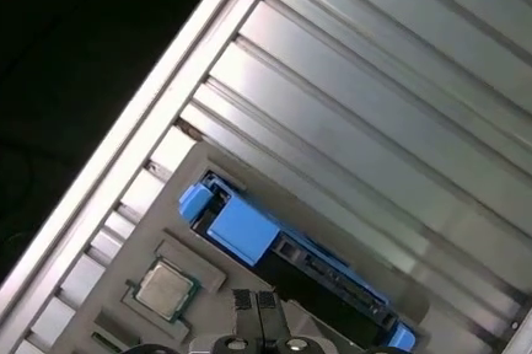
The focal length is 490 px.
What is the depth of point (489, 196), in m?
0.377
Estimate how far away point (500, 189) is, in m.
0.377
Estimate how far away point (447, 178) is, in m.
0.378
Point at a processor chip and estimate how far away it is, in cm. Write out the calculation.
Location: (165, 289)
Opposite edges: (145, 276), (186, 304)
Size in the image = √((186 − 145)² + (304 − 276)²) = 50 px
Real size ≈ 3.6 cm
Distance = focal length × real size ÷ size in the image = 490 × 3.6 ÷ 50 = 35.3 cm
